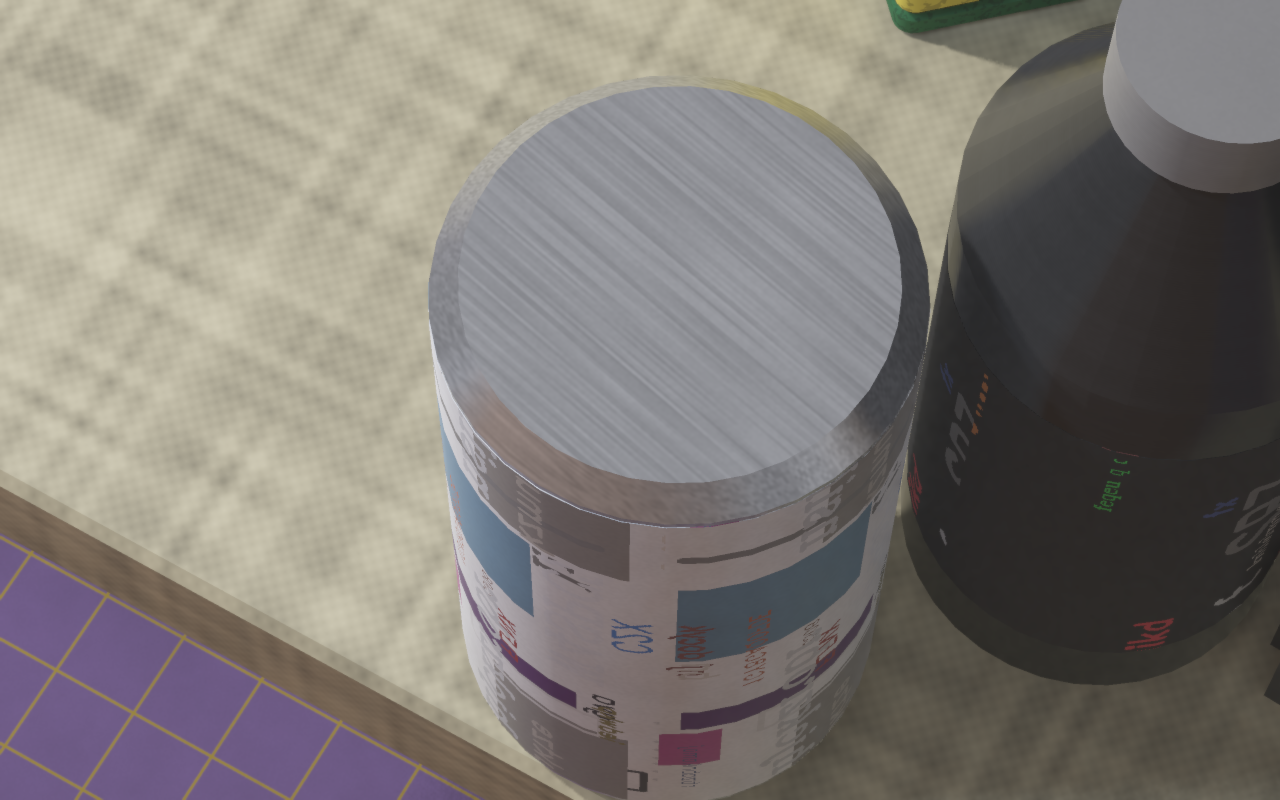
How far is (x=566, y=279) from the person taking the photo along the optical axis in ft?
1.502

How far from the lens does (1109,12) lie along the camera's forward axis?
617 mm

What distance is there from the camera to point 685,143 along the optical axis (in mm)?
466

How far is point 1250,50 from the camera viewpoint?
0.440 m

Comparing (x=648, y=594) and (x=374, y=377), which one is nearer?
(x=648, y=594)

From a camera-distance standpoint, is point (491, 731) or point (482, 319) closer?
point (482, 319)

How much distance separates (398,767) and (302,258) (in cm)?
65.9

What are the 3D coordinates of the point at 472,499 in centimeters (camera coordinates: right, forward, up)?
(-2.3, 47.9, -1.4)

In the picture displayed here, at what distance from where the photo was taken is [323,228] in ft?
1.962

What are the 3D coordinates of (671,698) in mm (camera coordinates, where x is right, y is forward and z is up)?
(5, 507, -43)

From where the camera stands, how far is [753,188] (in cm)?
46.3

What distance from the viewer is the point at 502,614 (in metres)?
0.507

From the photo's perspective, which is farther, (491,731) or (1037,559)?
(491,731)

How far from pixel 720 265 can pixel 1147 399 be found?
0.061 meters

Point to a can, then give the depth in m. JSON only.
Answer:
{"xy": [674, 427], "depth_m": 0.449}

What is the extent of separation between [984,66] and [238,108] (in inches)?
5.11

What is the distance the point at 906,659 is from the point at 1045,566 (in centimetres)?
4.7

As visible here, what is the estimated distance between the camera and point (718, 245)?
18.11 inches
